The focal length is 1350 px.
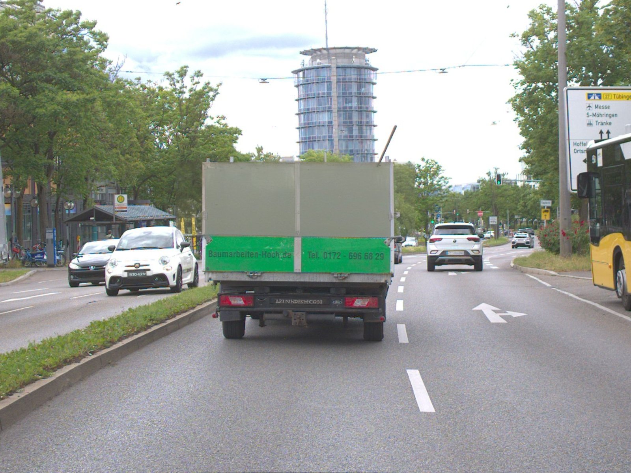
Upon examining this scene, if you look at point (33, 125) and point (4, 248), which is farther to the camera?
point (33, 125)

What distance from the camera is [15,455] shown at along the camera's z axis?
28.2 feet

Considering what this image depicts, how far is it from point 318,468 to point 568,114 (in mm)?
36936

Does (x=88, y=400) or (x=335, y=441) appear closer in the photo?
(x=335, y=441)

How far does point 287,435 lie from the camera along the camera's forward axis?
9490 millimetres

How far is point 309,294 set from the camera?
1554 cm

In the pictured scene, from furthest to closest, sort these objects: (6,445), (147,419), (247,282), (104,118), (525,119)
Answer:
1. (104,118)
2. (525,119)
3. (247,282)
4. (147,419)
5. (6,445)

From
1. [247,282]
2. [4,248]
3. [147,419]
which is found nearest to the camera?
[147,419]

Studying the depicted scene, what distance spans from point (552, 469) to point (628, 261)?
49.0 ft

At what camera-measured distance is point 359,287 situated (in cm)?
1487

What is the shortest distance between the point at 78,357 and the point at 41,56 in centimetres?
5165

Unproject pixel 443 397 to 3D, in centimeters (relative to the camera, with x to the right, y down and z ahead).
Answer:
(111, 138, 1174)

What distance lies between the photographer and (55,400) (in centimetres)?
1072

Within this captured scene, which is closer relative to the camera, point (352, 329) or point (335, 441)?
point (335, 441)

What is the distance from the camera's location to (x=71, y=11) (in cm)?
6573

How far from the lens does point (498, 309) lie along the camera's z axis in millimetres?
23237

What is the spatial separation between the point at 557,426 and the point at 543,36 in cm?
3756

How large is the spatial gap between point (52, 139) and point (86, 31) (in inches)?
216

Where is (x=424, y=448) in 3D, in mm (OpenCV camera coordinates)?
(731, 1418, 9113)

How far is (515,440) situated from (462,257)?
3283cm

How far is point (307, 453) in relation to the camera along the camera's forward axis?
28.8 ft

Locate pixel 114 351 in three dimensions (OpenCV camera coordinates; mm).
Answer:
(-2064, 1177, 13879)

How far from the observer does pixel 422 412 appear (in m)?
10.7
